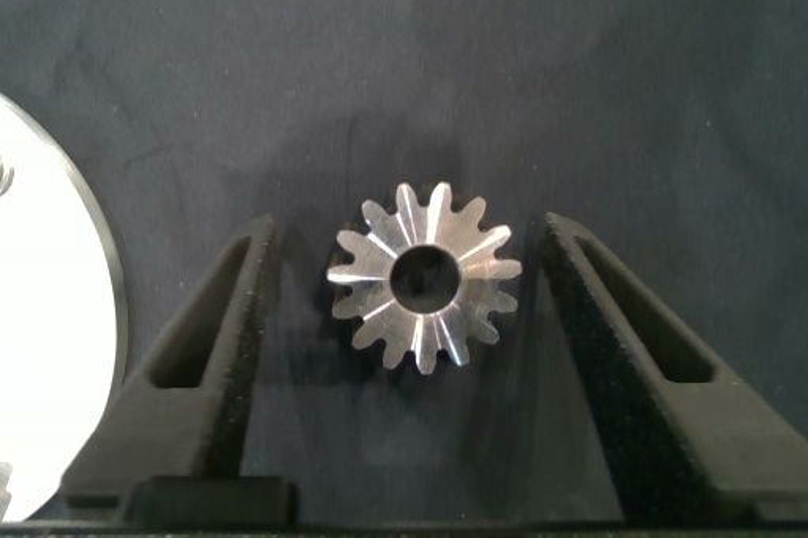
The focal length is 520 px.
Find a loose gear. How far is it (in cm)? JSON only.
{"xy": [421, 277], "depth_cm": 12.3}
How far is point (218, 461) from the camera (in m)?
0.074
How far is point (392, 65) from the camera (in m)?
0.129
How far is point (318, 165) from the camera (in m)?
0.132
